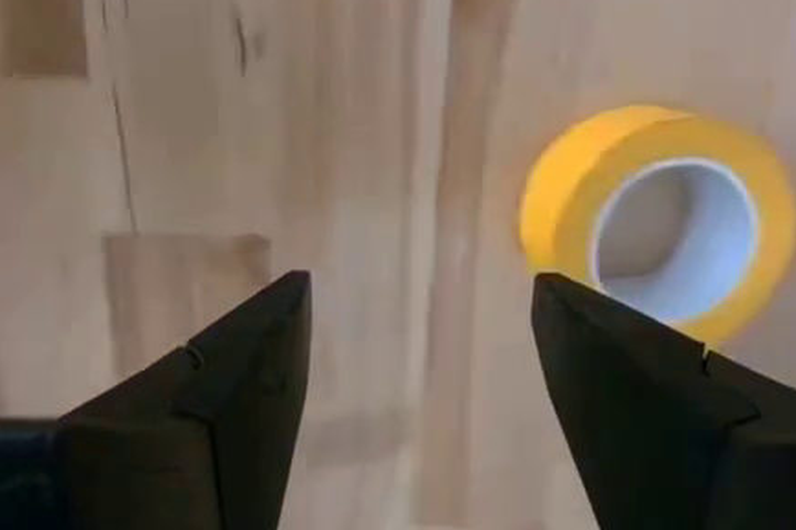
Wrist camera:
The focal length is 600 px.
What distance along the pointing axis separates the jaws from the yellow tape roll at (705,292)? 5.0 centimetres
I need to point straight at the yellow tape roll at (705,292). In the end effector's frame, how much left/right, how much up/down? right by 8.3 centimetres, then down by 2.3 centimetres
